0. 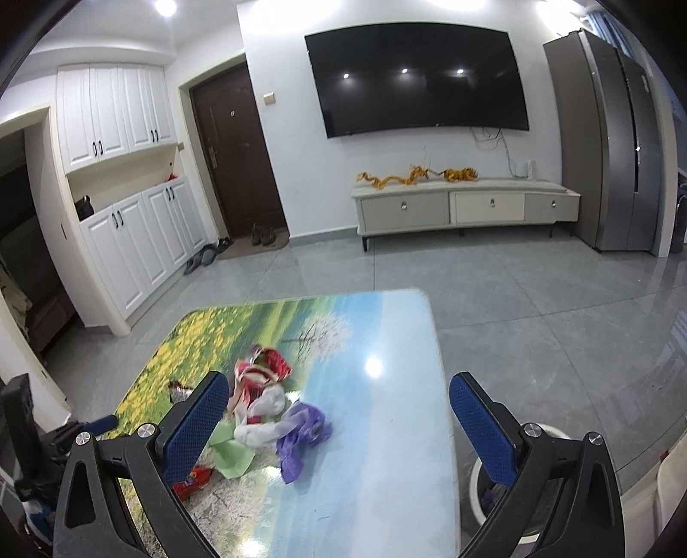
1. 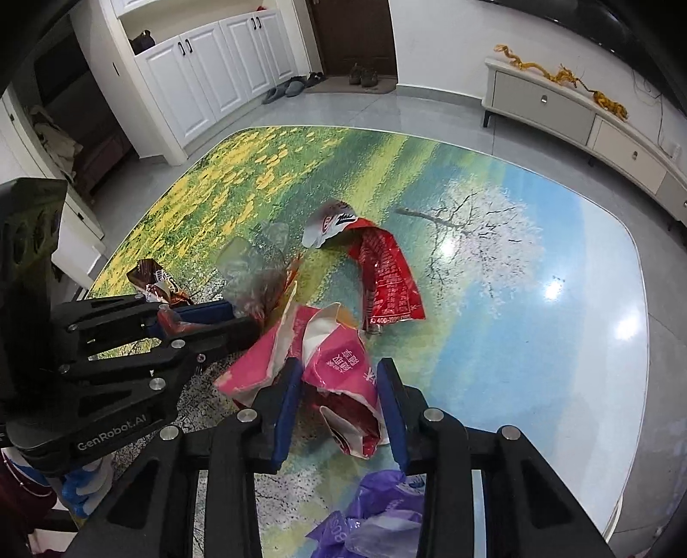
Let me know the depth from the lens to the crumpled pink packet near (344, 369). Depth: 0.4 feet.
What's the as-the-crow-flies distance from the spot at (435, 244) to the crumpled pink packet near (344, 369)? They're about 0.4 feet apart.
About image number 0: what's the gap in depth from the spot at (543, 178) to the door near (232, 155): It's 2.7 feet deeper.
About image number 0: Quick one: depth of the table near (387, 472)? Its depth is about 0.8 feet.
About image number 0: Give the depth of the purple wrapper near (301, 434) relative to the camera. Roughly 0.9 feet.
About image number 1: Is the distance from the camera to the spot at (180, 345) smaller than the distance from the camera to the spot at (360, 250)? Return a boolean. True
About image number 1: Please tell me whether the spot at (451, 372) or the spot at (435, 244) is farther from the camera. The spot at (435, 244), I'd say.
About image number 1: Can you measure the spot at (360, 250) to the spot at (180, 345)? That's roughly 0.4 feet.
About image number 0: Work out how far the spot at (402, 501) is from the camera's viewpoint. That's 0.7 feet.
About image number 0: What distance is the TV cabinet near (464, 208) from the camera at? Roughly 5.2 feet from the viewpoint.
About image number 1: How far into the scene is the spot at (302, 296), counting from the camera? Depth: 0.6 feet.
